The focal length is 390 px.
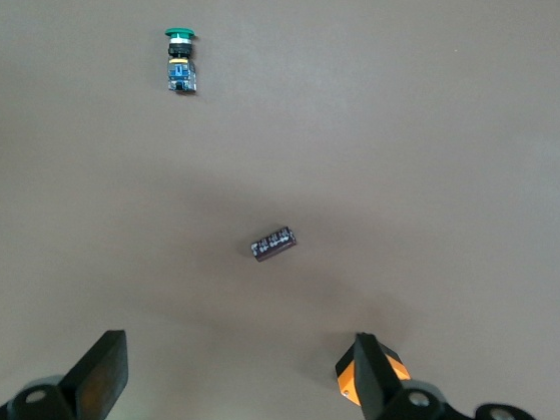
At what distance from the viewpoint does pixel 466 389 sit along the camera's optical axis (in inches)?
25.25

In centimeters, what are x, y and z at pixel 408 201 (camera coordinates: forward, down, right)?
(57.3, -1.2, 18.8)

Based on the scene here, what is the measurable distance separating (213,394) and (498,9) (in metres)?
0.712

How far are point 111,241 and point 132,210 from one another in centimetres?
6.0

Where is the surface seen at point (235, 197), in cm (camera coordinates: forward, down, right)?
(57.0, -1.8, -6.5)

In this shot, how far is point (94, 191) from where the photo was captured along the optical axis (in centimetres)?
56.6

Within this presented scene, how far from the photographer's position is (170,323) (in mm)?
613

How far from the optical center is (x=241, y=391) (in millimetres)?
640

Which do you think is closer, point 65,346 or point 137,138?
point 137,138

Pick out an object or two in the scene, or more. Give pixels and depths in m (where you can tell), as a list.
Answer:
- dark terminal block [273, 243]: 0.565 m
- orange box [347, 379]
- green-capped button [180, 57]: 0.498 m

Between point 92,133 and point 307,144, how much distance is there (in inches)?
12.17

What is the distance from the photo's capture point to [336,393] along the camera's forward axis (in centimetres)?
64.2

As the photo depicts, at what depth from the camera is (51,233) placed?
579mm

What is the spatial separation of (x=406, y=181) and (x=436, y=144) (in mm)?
67

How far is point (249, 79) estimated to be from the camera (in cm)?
53.3

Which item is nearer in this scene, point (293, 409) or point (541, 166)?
point (541, 166)

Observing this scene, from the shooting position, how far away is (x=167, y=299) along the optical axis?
60.4 cm
